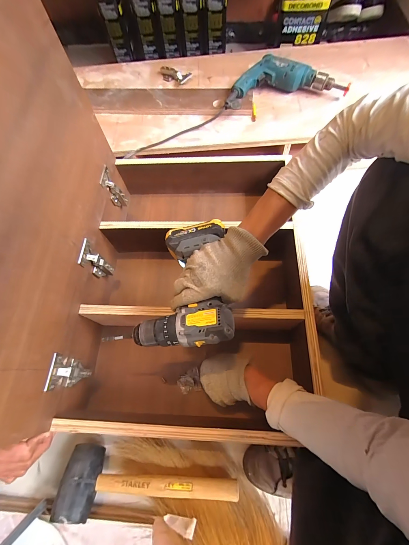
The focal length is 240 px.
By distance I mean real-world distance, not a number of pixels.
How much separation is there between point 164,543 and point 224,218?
0.772 m

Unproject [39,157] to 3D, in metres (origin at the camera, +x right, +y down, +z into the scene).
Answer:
(-0.273, -0.189, 0.396)

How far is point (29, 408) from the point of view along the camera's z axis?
0.381 metres

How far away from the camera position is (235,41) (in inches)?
43.71

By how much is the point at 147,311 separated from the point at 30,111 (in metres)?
0.391

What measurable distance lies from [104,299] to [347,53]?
1.085 metres

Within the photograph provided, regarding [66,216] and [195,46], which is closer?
[66,216]

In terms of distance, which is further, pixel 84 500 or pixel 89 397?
pixel 89 397

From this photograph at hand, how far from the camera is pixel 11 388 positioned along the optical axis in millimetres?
344

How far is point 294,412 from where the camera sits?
0.346m

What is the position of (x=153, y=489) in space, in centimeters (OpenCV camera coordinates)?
(-9.6, 41.1, 45.4)

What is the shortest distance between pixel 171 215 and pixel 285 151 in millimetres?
394

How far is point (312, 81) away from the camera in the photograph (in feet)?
2.275

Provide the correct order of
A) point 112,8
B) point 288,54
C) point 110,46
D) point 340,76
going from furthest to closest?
point 110,46, point 112,8, point 288,54, point 340,76

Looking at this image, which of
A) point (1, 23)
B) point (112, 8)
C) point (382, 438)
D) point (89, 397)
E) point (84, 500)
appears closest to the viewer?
point (382, 438)

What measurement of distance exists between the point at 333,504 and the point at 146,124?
3.177 ft

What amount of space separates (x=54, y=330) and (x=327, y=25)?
1.239 meters

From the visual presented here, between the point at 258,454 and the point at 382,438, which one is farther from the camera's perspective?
the point at 258,454

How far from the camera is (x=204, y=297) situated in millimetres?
371

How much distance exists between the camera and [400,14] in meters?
0.828

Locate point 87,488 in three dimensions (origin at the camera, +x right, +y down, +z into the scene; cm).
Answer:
(-21.7, 40.2, 44.7)

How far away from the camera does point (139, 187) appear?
75.9cm

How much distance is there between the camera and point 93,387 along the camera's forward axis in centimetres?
56.1
